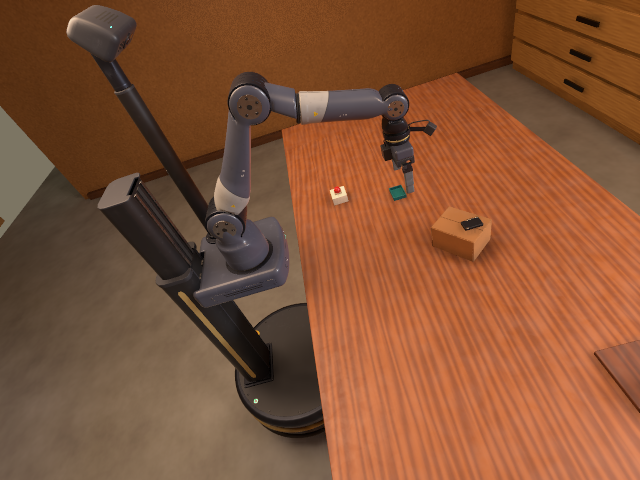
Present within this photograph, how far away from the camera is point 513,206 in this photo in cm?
121.2

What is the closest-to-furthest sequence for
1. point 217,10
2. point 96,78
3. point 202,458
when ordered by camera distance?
point 202,458, point 217,10, point 96,78

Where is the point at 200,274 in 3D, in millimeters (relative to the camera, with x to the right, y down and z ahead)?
(-389, 112, 1179)

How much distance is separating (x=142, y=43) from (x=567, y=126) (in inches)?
134.04

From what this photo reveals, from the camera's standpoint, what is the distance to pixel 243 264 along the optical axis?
1112 mm

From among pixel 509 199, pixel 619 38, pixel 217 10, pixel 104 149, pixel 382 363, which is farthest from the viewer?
pixel 104 149

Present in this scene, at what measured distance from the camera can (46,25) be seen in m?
2.845

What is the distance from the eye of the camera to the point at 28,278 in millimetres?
3124

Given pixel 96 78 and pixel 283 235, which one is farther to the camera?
pixel 96 78

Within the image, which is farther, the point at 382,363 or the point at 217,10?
the point at 217,10

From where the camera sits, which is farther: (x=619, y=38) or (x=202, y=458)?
(x=619, y=38)

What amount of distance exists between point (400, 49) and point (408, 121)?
198.6cm

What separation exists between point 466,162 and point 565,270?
59.4 cm

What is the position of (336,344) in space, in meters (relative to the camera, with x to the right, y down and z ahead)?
(0.047, 0.296, 1.027)

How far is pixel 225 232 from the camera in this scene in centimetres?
103.4

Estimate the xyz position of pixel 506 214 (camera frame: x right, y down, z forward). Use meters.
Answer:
(0.616, -0.084, 1.196)

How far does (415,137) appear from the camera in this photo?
1.656 m

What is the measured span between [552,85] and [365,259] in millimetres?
2822

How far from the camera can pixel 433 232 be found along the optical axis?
3.721 feet

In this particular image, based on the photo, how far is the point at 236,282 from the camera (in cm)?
111.9

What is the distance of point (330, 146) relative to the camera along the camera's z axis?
1798 mm

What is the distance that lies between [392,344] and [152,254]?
2.364ft

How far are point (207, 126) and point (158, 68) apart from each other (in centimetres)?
63.1
